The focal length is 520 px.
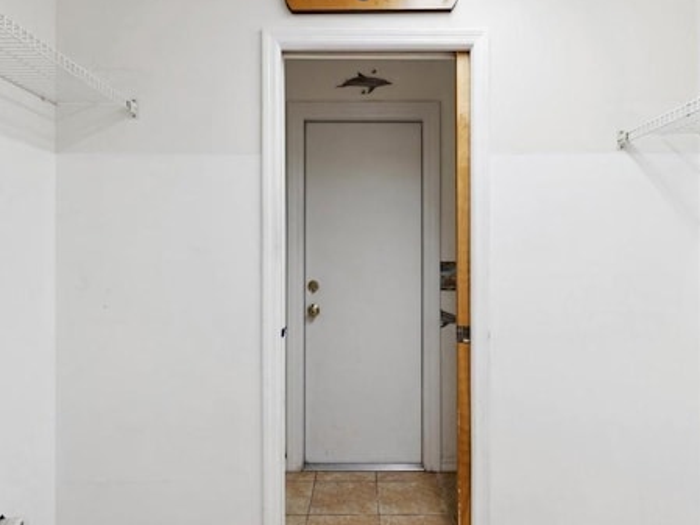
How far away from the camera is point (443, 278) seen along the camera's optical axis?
2.86 meters

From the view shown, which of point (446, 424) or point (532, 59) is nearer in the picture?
point (532, 59)

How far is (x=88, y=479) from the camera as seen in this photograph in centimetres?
196

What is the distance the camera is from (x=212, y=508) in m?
1.95

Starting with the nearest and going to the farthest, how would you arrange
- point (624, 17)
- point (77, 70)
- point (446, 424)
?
point (77, 70), point (624, 17), point (446, 424)

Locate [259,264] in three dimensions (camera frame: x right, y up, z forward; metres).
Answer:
(-0.34, -0.01, 1.96)

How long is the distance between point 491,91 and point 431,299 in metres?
1.27

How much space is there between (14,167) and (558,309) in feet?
6.44

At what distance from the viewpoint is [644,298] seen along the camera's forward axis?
6.31ft

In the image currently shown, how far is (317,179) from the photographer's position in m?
2.93

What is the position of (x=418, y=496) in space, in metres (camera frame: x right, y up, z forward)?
(0.34, -1.16, 2.53)

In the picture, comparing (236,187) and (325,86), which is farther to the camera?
(325,86)

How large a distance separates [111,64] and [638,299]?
217cm

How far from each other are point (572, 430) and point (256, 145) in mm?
1606

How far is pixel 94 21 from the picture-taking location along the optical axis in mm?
1972

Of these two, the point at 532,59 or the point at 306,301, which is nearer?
the point at 532,59

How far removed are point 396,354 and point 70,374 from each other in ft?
5.34

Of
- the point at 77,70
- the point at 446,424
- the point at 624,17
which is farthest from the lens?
the point at 446,424

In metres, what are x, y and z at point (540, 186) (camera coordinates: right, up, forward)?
(0.72, 0.29, 1.94)

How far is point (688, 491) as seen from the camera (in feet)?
6.27

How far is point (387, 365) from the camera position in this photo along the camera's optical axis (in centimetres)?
292

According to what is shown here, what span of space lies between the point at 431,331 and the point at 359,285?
1.55 ft

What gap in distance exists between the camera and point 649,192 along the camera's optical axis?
6.31 feet
